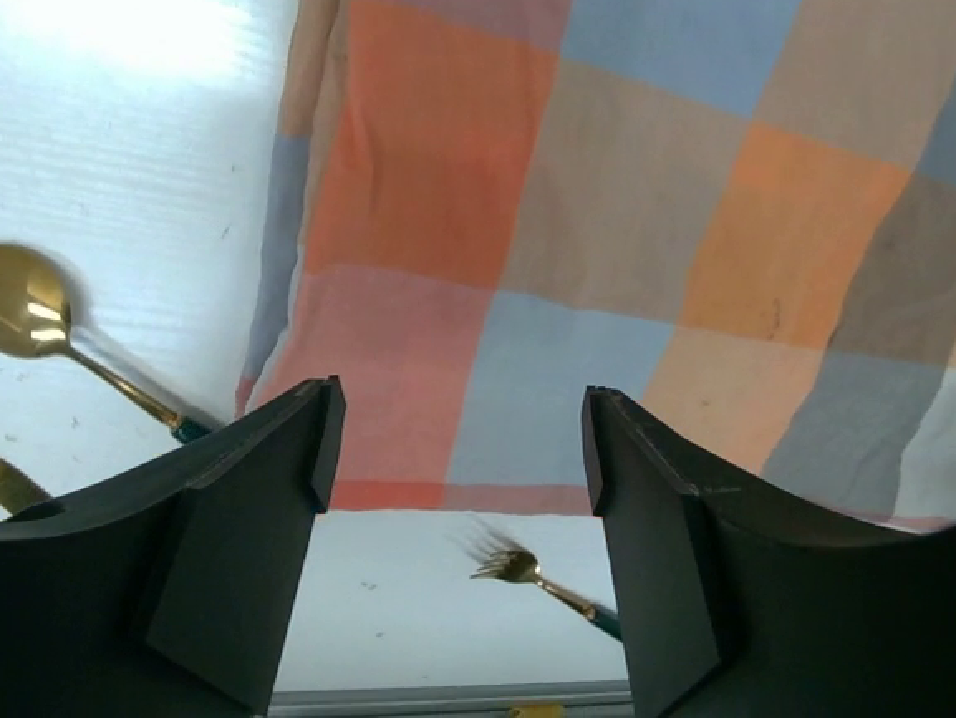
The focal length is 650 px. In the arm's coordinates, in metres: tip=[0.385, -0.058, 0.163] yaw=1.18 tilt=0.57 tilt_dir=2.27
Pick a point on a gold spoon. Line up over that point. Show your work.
Gold spoon: pixel (10, 294)
Where the gripper would land: (379, 245)
Error right in the picture ≈ -0.143 m
Error up in the picture ≈ -0.012 m
Picture right, in the arm's axes = (cos(yaw), sin(yaw)) = (cos(1.18), sin(1.18)) = (0.381, 0.925)
Picture up, in the arm's axes = (-sin(yaw), cos(yaw)) = (-0.925, 0.381)
Move = error right × picture right + error up × picture up = -0.143 × (0.381, 0.925) + (-0.012) × (-0.925, 0.381) = (-0.043, -0.137) m
New position = tip + move = (0.385, -0.058) + (-0.043, -0.137) = (0.342, -0.195) m
Length of the move = √((-0.043)² + (-0.137)²) = 0.144 m
Lined up before moving (within 0.02 m)? 0.144 ≥ 0.02, so no
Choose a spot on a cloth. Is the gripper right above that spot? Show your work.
Cloth: pixel (688, 166)
Where the gripper would land: (379, 245)
Error right in the picture ≈ 0.145 m
Error up in the picture ≈ 0.027 m
Picture right, in the arm's axes = (cos(yaw), sin(yaw)) = (cos(1.18), sin(1.18)) = (0.381, 0.925)
Picture up, in the arm's axes = (-sin(yaw), cos(yaw)) = (-0.925, 0.381)
Move = error right × picture right + error up × picture up = 0.145 × (0.381, 0.925) + 0.027 × (-0.925, 0.381) = (0.030, 0.144) m
New position = tip + move = (0.385, -0.058) + (0.030, 0.144) = (0.415, 0.086) m
Length of the move = √(0.030² + 0.144²) = 0.147 m
Lined up (within 0.02 m)? 0.147 ≥ 0.02, so no
